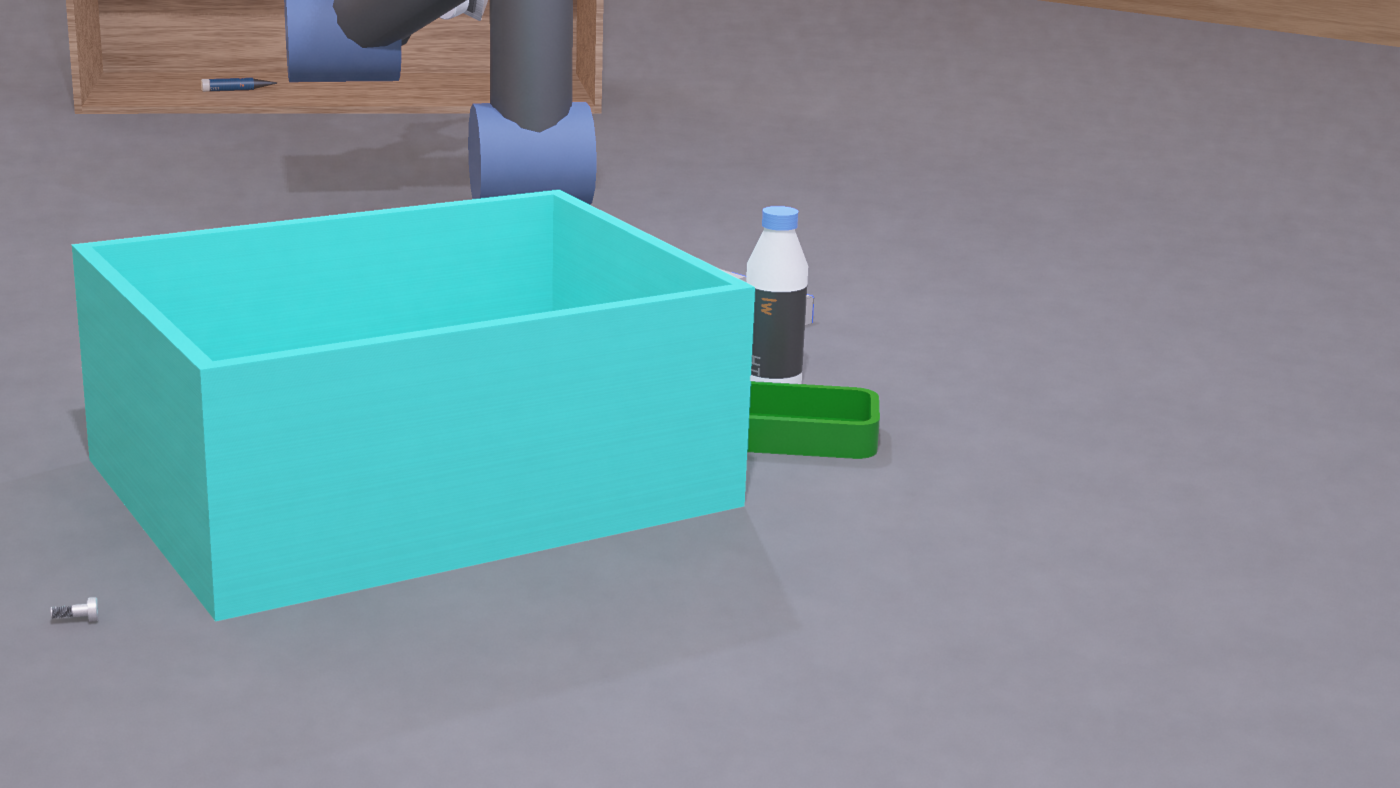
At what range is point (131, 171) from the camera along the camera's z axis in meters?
2.276

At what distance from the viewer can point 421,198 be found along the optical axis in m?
2.206

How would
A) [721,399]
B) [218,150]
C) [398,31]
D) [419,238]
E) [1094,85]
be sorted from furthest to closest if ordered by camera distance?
[1094,85] → [218,150] → [398,31] → [419,238] → [721,399]

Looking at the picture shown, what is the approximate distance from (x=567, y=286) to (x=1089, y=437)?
17.66 inches

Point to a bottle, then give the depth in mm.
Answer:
(778,299), 1600 mm

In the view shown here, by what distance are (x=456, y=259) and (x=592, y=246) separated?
0.371 ft

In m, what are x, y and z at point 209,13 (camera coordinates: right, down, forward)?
(-0.716, -0.556, 2.774)

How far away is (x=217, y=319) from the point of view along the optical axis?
145.1cm

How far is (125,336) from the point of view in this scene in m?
1.291

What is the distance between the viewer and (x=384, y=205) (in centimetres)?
217.1

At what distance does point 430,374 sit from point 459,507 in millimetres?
100

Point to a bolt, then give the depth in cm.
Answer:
(78, 610), 119.4 cm

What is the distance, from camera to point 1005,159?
8.199 feet

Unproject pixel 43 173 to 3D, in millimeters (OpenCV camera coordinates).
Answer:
(-779, -261, 2252)

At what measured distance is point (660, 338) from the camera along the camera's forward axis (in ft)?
4.327

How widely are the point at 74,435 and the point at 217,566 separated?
0.357 metres

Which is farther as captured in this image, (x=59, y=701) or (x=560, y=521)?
(x=560, y=521)

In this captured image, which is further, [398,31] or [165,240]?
[398,31]

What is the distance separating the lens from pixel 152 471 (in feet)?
4.216
